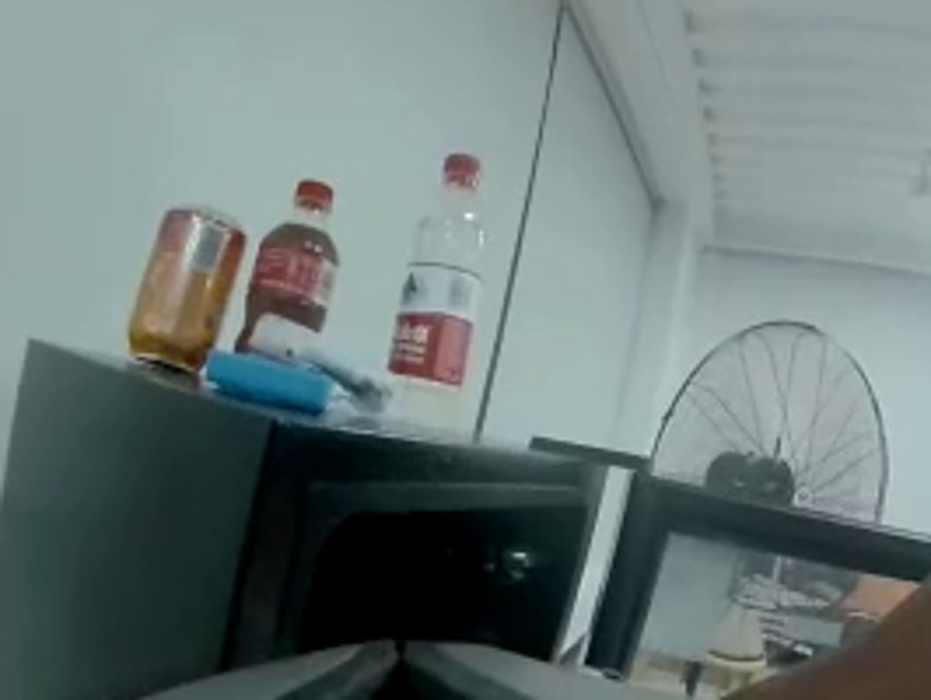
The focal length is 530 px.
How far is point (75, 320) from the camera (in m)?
0.643
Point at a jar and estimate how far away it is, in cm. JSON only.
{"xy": [190, 292], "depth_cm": 35.1}
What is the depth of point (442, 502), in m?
0.252
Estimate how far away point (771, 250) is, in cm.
321.3
